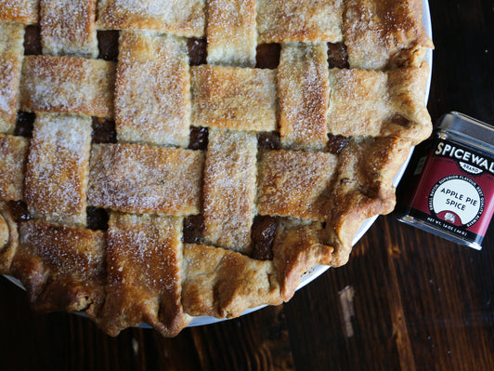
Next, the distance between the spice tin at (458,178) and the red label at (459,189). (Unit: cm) ~0.7 centimeters.
